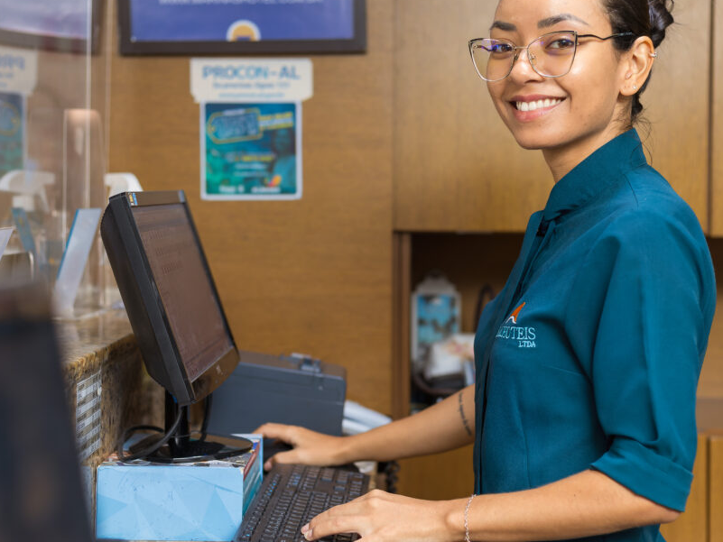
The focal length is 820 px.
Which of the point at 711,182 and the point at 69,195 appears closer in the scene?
the point at 69,195

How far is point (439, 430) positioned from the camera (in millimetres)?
1432

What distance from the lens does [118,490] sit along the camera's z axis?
1115mm

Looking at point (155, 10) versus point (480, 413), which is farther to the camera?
point (155, 10)

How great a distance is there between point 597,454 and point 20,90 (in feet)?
4.36

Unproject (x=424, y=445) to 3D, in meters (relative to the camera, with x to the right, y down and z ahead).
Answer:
(0.11, 0.30, 1.44)

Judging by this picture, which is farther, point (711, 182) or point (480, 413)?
point (711, 182)

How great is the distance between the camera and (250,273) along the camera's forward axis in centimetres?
218

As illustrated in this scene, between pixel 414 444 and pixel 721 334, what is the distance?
174cm

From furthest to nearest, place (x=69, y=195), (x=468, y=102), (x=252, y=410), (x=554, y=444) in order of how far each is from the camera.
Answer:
1. (x=468, y=102)
2. (x=69, y=195)
3. (x=252, y=410)
4. (x=554, y=444)

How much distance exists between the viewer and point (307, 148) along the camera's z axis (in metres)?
2.16

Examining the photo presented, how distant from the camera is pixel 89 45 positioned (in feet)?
6.69

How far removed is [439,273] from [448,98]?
27.5 inches

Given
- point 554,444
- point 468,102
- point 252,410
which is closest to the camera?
point 554,444

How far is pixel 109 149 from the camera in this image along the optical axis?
2162mm

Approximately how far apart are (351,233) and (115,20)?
84cm

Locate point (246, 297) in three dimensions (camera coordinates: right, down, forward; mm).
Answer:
(-305, 69, 2180)

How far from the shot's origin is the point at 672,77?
2248 millimetres

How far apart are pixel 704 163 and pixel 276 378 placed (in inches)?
55.9

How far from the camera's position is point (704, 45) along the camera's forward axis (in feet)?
7.37

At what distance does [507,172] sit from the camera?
7.43 ft

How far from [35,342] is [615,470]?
28.1 inches

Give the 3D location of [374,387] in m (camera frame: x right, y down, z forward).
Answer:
(0.03, 0.31, 2.20)
